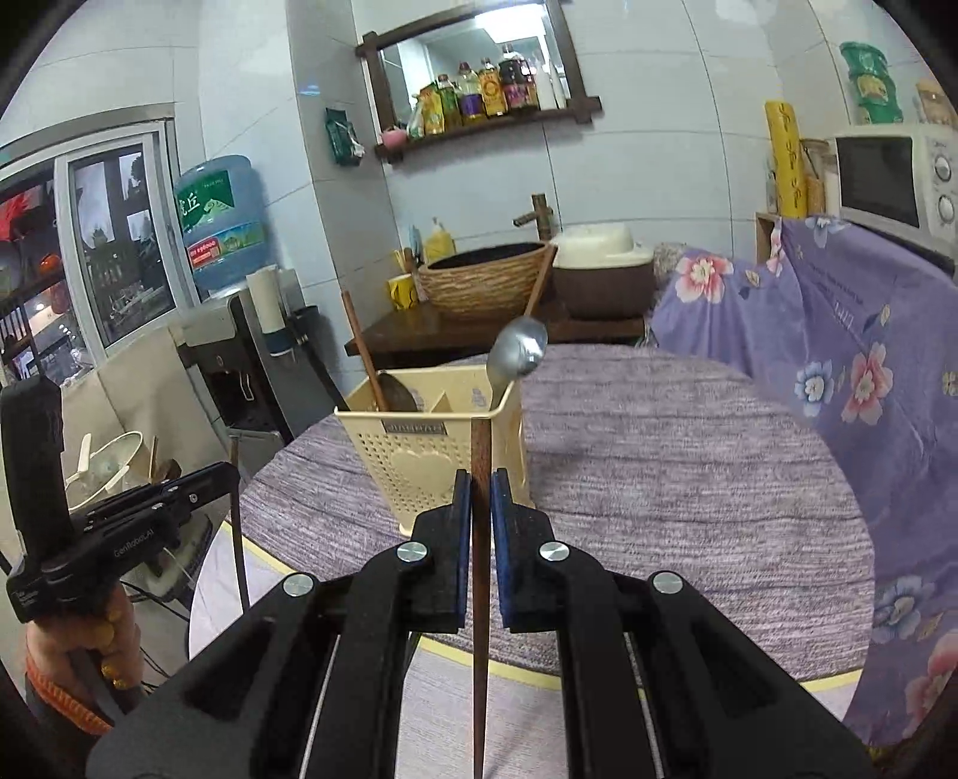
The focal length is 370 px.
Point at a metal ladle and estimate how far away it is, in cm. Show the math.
Position in the image: (520, 344)
Endpoints: (494, 344), (525, 376)
Apparent size = sqrt((525 - 494)^2 + (376 - 344)^2) = 45 px
Real size: about 3.4 cm
Depth = focal length * real size / apparent size = 370 * 3.4 / 45 = 28.0 cm
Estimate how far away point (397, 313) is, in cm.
116.1
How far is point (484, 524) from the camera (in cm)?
11.7
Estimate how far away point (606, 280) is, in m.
0.69
